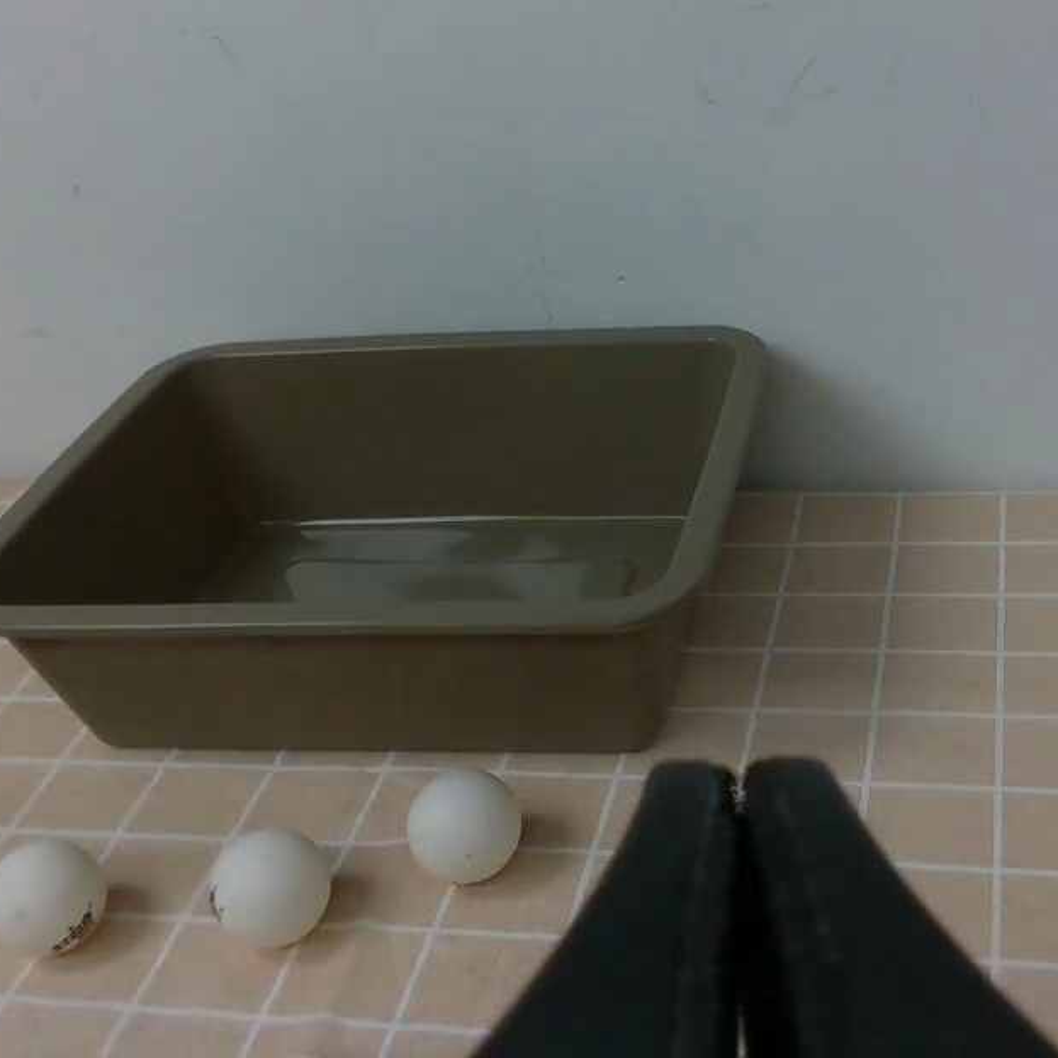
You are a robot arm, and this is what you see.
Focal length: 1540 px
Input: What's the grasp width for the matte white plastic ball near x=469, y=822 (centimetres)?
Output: about 3.9cm
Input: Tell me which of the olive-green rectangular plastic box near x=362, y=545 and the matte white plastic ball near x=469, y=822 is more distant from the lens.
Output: the olive-green rectangular plastic box
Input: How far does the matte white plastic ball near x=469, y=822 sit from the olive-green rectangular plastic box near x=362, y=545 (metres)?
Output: about 0.251m
